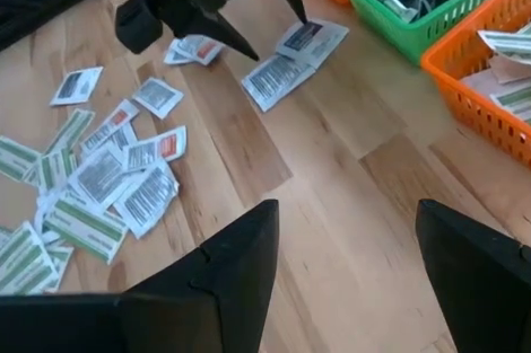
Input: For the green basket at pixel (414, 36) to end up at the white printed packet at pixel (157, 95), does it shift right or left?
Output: Left.
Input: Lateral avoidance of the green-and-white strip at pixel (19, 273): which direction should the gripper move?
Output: Right.
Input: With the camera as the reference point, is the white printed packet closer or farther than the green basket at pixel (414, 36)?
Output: Farther.
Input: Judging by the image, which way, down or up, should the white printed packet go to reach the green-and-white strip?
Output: Down.
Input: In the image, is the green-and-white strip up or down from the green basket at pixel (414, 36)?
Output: Down.
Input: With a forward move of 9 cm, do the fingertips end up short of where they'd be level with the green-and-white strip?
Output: Yes.
